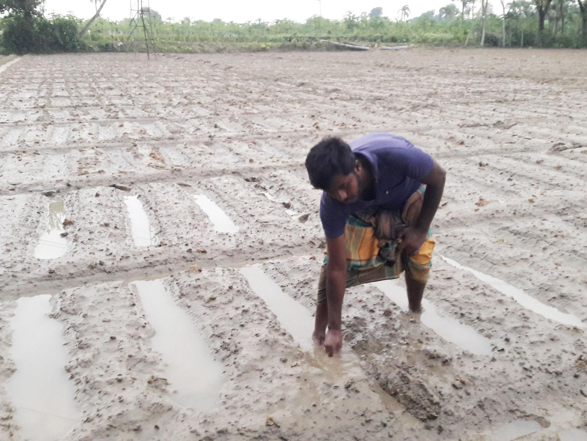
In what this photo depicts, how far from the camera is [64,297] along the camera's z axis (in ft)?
10.2

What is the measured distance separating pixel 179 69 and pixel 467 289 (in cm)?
1680

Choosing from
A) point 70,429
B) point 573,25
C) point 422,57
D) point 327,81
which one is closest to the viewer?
point 70,429

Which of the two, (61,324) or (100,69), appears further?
(100,69)

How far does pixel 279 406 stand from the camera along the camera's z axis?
2.26 m

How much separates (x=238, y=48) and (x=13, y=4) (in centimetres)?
1261

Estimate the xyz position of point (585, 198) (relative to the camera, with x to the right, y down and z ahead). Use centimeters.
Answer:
(218, -17, 444)

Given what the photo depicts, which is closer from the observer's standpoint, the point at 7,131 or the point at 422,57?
the point at 7,131

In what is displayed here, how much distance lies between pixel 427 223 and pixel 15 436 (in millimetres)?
1811

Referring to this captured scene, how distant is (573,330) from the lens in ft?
8.96

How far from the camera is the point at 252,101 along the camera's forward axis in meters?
9.97

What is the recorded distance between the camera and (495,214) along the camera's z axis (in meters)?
4.23

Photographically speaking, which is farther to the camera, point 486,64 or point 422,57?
point 422,57

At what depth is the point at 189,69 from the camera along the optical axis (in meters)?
18.5

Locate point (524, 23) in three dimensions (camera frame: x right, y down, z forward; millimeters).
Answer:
(12954, -11036, 33310)

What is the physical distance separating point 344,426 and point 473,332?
0.96 meters

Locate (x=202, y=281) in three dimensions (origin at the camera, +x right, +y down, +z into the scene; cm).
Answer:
(-51, 35, 330)

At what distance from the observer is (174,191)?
15.8 ft

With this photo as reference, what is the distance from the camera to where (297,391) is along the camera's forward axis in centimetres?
235

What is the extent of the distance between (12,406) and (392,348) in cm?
160

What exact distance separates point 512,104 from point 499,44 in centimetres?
2497

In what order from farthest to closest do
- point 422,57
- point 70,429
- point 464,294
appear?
point 422,57, point 464,294, point 70,429

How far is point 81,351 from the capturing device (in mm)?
2611
